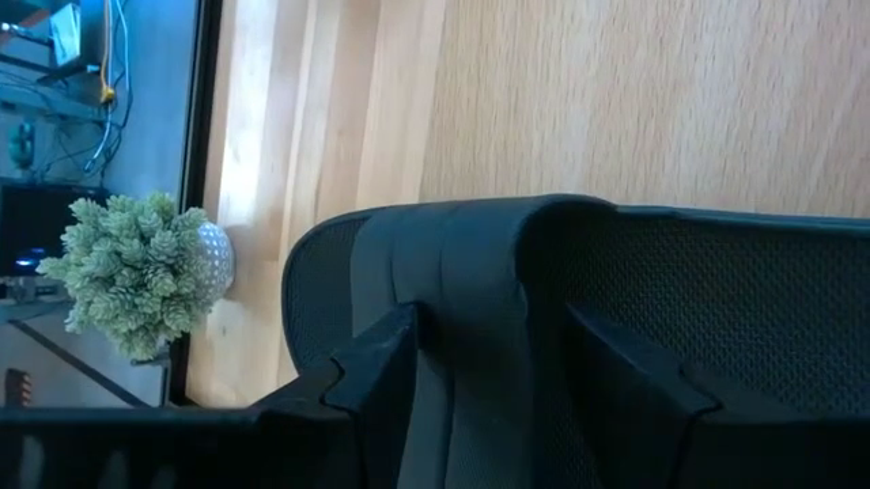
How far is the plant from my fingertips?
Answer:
15.4 inches in a straight line.
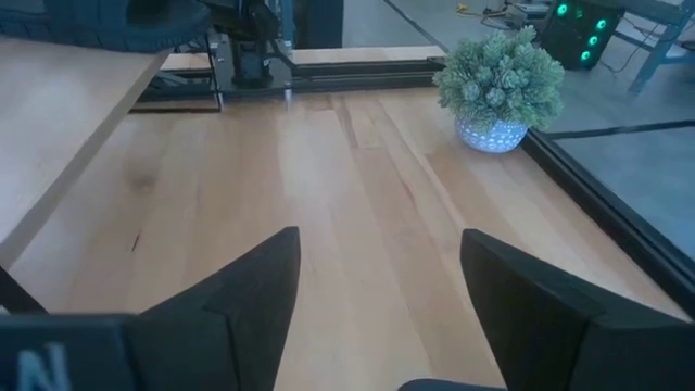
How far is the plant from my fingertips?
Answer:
14.5 inches in a straight line.
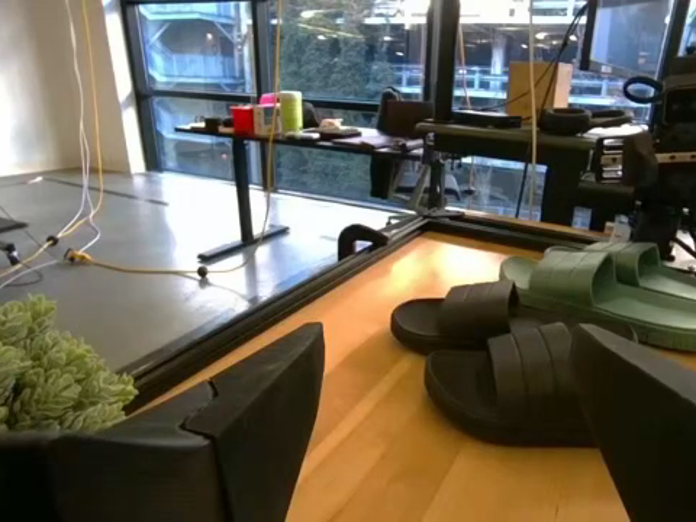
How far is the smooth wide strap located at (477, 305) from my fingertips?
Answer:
13.6 inches in a straight line.
